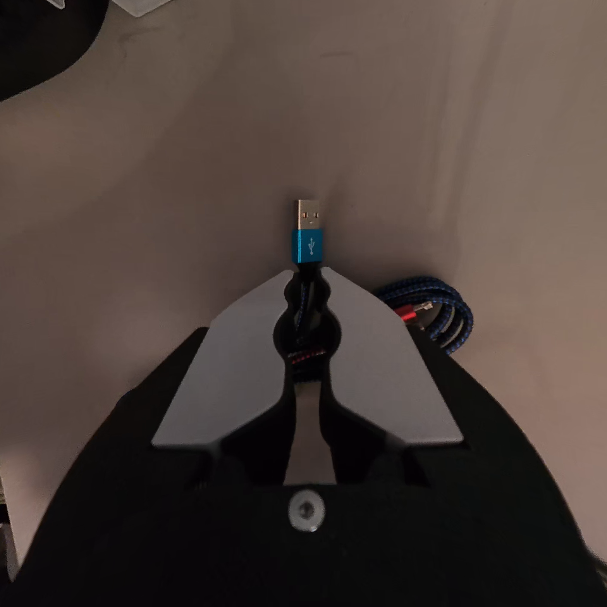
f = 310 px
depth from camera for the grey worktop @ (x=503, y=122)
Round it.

The grey worktop @ (x=503, y=122) has a depth from the camera of 11 cm.

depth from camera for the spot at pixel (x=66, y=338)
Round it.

The spot at pixel (x=66, y=338) has a depth from the camera of 21 cm.

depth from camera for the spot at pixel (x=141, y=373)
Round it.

The spot at pixel (x=141, y=373) has a depth from the camera of 19 cm.

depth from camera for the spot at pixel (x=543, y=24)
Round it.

The spot at pixel (x=543, y=24) has a depth from the camera of 11 cm.

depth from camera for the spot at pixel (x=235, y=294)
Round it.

The spot at pixel (x=235, y=294) has a depth from the camera of 16 cm.

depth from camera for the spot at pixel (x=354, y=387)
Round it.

The spot at pixel (x=354, y=387) has a depth from the camera of 8 cm.

